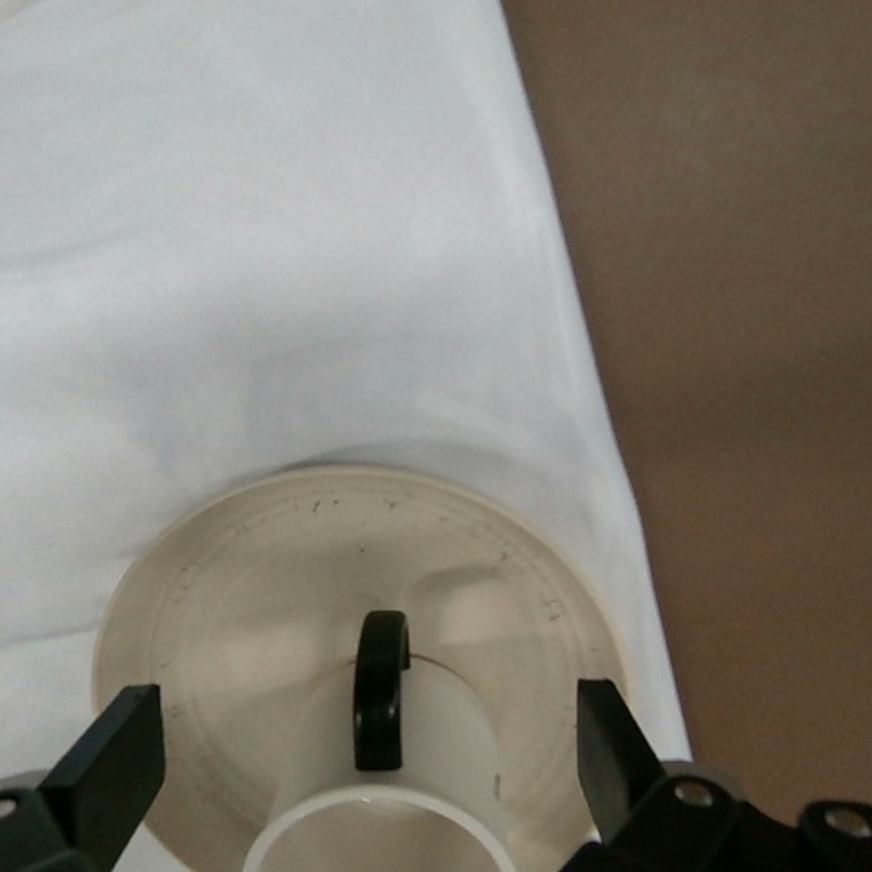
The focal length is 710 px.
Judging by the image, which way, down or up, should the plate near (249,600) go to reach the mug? down
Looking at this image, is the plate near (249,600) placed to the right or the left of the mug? left
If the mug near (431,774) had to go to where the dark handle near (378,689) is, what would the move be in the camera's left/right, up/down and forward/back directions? 1.8 cm left, 3.0 cm up, 0.2 cm back
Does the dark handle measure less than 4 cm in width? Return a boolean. true
